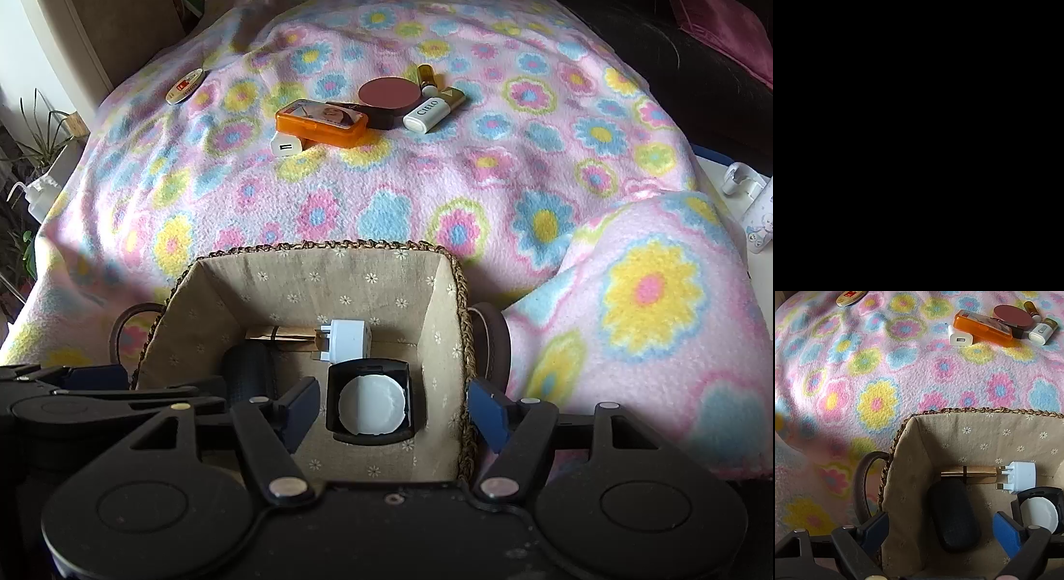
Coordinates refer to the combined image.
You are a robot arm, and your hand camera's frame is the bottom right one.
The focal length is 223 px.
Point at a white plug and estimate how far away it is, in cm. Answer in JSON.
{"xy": [1021, 476], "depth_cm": 25.4}
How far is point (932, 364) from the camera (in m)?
0.26
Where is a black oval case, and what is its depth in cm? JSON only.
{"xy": [954, 517], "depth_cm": 24.0}
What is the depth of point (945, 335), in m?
0.30
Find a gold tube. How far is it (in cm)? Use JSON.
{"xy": [971, 474], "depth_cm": 27.8}
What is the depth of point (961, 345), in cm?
28.9
